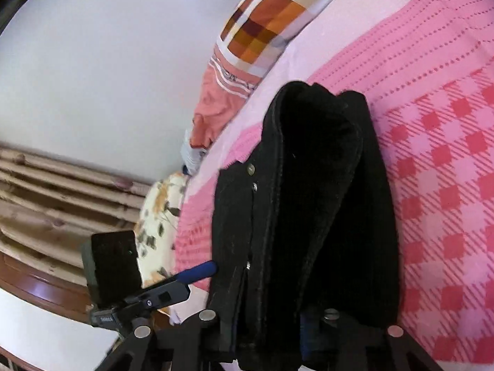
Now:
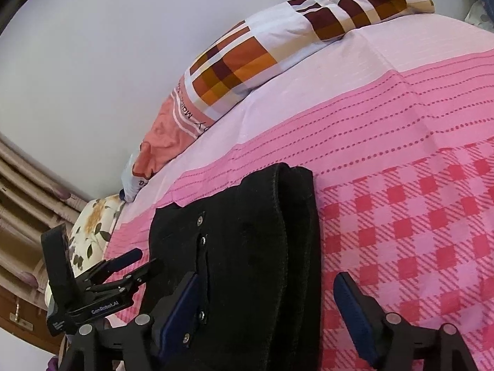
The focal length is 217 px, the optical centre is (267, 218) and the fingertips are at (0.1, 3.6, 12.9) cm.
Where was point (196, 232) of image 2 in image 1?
[250, 183]
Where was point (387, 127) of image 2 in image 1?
[434, 43]
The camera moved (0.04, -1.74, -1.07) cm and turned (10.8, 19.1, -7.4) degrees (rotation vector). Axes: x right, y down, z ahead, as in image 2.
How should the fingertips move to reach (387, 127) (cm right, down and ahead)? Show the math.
Same point in image 1: (434, 43)
Lens distortion: too large to triangulate
Depth by eye: about 15.7 cm
Right of the camera: about 10.5 cm
Down from the camera: about -8.0 cm
From the fingertips = (right, down, depth) - fingertips = (10.5, -8.0, 15.7) - (0.1, 3.6, 12.9) = (10.4, -11.6, 2.8) cm
Is that point where the fingertips would close? no
